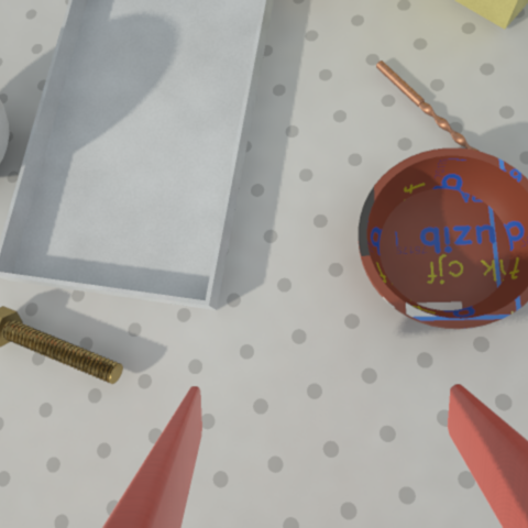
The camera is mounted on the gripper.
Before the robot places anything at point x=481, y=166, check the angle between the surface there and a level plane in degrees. Approx. 85°.
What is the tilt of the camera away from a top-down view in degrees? Approx. 16°.
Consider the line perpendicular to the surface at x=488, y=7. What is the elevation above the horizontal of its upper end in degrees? Approx. 0°.
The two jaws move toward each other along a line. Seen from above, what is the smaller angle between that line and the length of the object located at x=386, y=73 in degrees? Approx. 52°.
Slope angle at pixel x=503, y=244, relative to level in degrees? Approx. 0°.
